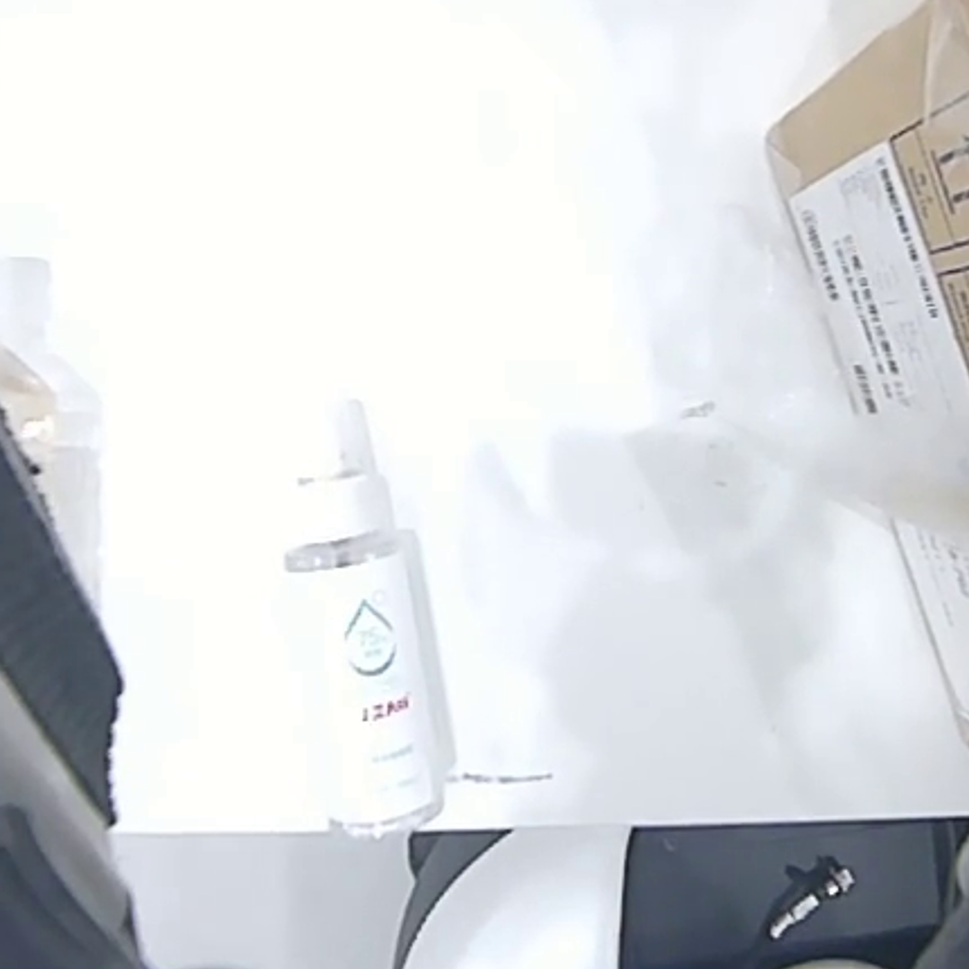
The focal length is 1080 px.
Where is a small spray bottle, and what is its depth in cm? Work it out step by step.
Location: (352, 582)
Edges: (320, 438), (396, 832)
Size in the image = √((396 − 320)² + (832 − 438)²) = 401 px
True size ≈ 12.7 cm
Distance = focal length × true size / size in the image = 1080 × 12.7 / 401 = 34.2 cm
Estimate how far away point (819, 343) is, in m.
0.390
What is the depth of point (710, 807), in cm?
38.8
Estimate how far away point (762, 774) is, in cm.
38.9
